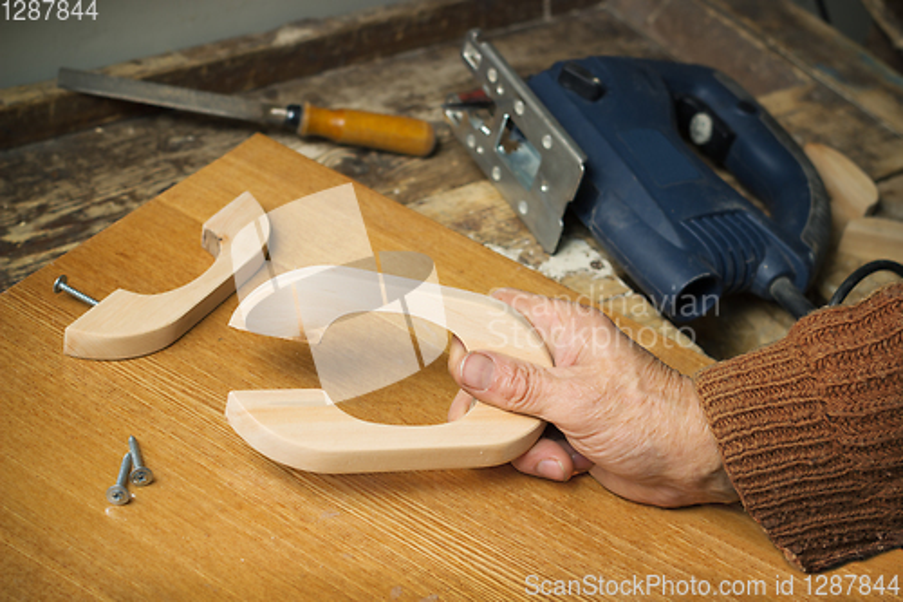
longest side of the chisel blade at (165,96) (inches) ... 5.8
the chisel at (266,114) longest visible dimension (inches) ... 10.4
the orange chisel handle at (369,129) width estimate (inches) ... 0.9
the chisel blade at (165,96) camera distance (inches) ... 26.7
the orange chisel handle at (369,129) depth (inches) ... 27.4
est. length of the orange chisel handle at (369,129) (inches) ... 3.7
